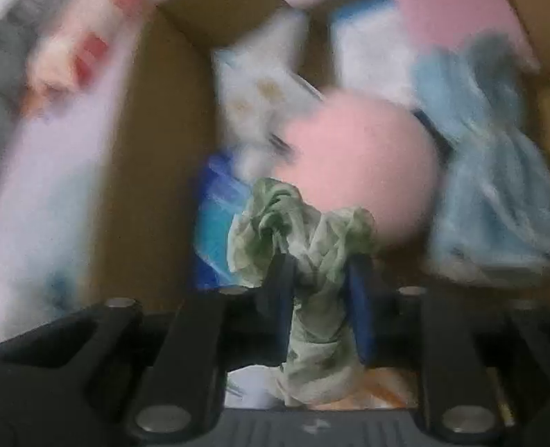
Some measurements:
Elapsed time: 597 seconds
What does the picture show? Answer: A black gripper holds a pale green crumpled cloth above a box containing a round pink object, a light blue fabric-like item and other blurry things.
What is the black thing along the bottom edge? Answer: A gripper
Could you estimate how far point <208, 328> is from the camera? Answer in cm. Return JSON. Answer: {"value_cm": 8}
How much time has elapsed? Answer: 597 seconds have elapsed.
Straight-line distance, point <500, 15> to the spot at <309, 271>? Answer in cm. Return JSON. Answer: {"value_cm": 27}
Compute the depth of the pink plush at <358, 166> in camera coordinates. Answer in cm. Return JSON. Answer: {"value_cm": 26}
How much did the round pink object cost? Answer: I can't tell its price from the photo.
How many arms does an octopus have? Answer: An octopus has eight arms.
